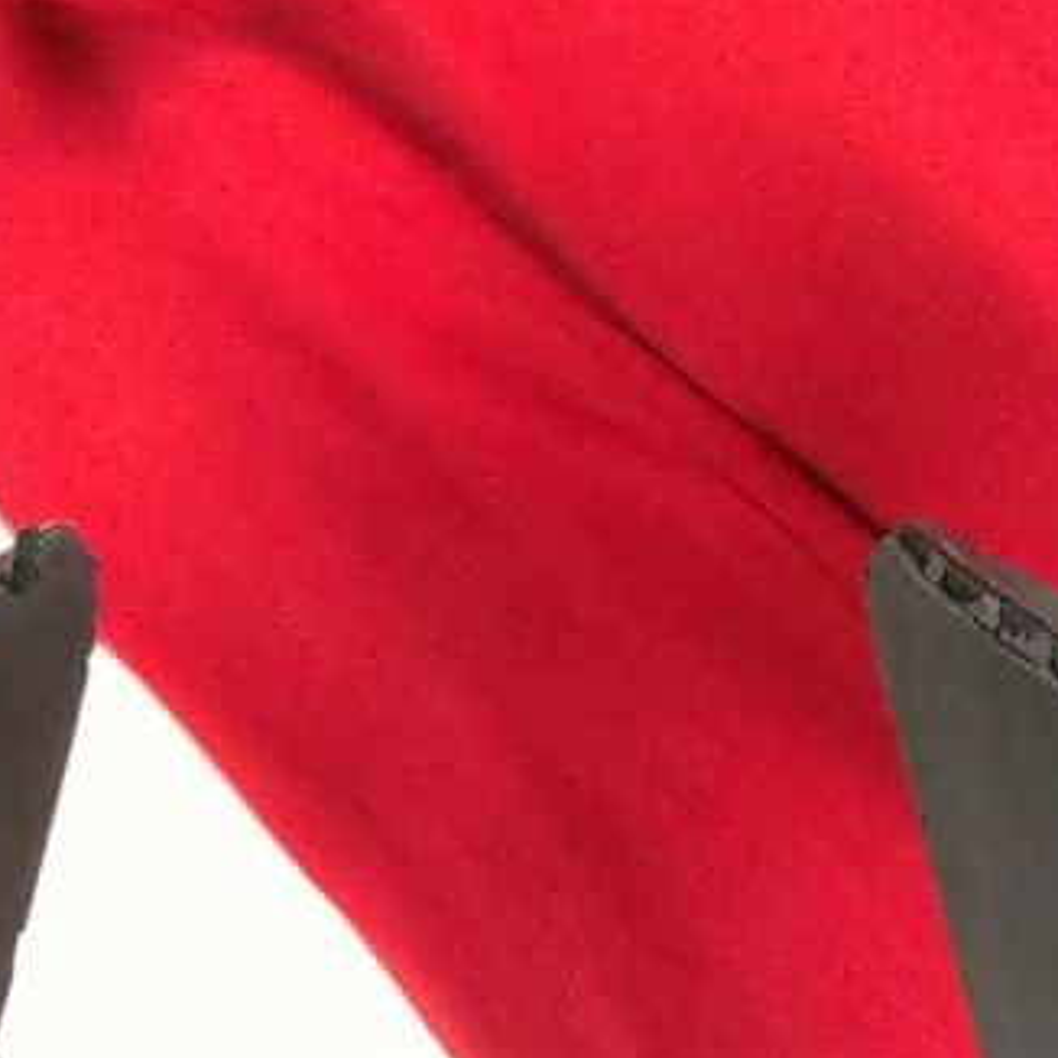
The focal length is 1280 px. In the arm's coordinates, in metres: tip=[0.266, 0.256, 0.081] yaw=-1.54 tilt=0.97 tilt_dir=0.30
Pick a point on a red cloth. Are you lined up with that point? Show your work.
Red cloth: at (462, 150)
Where the gripper would land if it went straight down: (649, 522)
Gap right in the picture ≈ -0.036 m
Gap up in the picture ≈ 0.073 m
Picture right, in the arm's axes = (cos(yaw), sin(yaw)) = (cos(-1.54), sin(-1.54)) = (0.031, -1.000)
Picture up, in the arm's axes = (-sin(yaw), cos(yaw)) = (1.000, 0.031)
Move = gap right · picture right + gap up · picture up = -0.036 · (0.031, -1.000) + 0.073 · (1.000, 0.031) = (0.072, 0.038) m
Goal = tip + move = (0.266, 0.256) + (0.072, 0.038) = (0.338, 0.294) m
Distance to move = √(0.072² + 0.038²) = 0.081 m
Lined up (within 0.02 m)? 0.081 ≥ 0.02, so no
